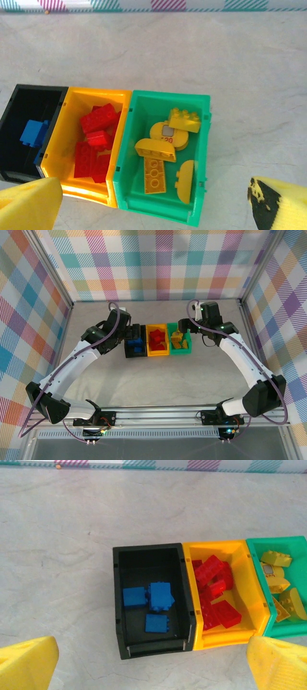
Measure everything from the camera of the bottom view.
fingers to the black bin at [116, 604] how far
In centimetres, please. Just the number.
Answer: 19.9
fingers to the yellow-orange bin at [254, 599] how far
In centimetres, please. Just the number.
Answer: 28.6
